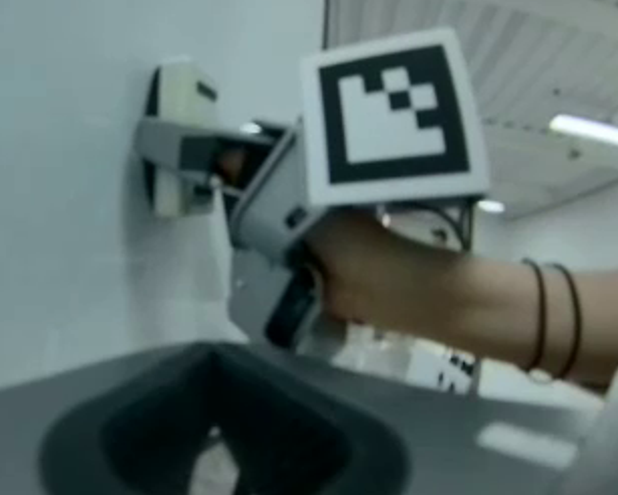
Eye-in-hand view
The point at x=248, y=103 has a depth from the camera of 0.31 meters.
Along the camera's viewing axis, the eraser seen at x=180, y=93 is 0.17 meters out.
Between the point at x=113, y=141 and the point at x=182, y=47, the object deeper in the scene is the point at x=182, y=47.
